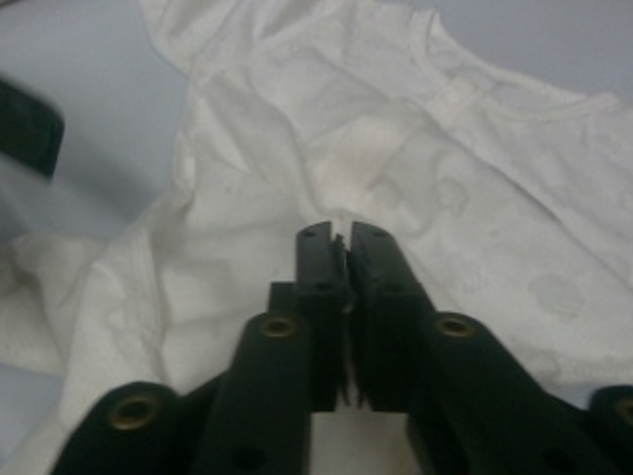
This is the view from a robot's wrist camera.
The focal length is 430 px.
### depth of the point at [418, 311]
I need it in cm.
7.7 cm

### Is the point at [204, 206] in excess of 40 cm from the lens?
No

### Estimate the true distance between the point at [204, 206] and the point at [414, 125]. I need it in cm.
9.9 cm

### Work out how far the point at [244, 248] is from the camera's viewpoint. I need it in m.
0.172 m

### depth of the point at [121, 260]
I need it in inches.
5.6 in

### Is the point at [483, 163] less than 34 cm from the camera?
Yes

